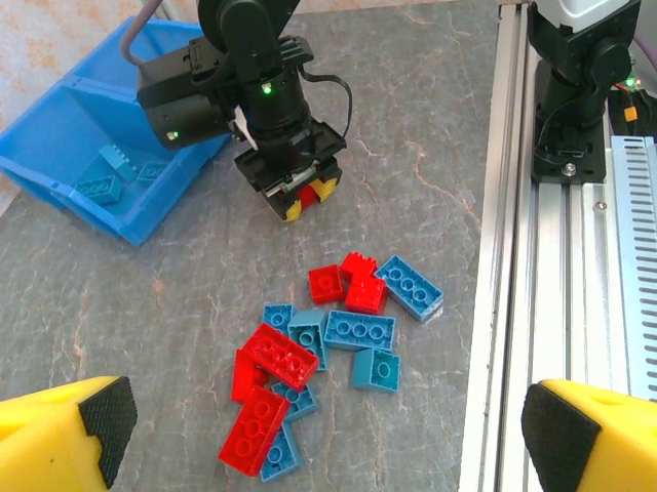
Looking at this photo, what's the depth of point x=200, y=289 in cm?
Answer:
46.9
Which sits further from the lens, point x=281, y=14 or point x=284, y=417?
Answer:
point x=284, y=417
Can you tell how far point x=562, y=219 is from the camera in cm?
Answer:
41.5
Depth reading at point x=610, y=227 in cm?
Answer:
39.6
